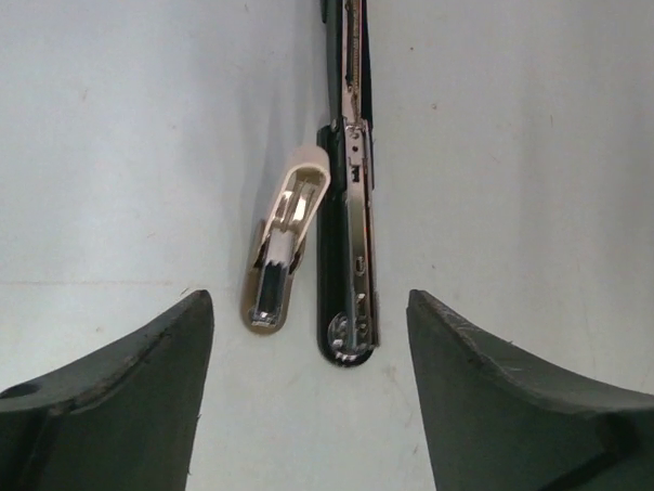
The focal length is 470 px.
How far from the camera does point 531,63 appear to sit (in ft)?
1.206

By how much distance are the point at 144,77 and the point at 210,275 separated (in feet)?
0.409

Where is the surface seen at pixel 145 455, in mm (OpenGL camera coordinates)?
(-35, -41, -89)

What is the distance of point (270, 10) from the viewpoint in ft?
0.998

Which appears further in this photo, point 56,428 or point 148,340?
point 148,340

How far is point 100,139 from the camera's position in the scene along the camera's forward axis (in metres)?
0.261

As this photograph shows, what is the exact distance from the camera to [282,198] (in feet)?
0.801

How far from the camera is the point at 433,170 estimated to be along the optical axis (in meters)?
0.327

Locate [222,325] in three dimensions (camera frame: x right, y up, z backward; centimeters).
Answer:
(-6.1, -4.7, -26.9)

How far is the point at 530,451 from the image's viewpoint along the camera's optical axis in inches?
2.58

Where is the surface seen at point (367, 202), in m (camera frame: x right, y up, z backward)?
(0.024, 0.026, -0.278)

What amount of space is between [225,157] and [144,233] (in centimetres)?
6.6

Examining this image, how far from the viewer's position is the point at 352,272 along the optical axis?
26.9cm

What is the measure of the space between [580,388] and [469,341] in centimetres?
2.8

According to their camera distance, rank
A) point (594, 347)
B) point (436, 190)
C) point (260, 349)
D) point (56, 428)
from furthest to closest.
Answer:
point (594, 347), point (436, 190), point (260, 349), point (56, 428)

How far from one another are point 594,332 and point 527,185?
0.121 m

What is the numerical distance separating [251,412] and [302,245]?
0.101 metres

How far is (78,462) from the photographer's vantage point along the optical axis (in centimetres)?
6.4

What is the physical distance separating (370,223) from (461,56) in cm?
16.1

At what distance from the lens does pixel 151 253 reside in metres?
0.262

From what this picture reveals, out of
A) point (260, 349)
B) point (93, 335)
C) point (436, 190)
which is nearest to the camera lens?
point (93, 335)

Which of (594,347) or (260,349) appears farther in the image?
(594,347)

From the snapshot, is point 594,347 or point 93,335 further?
point 594,347
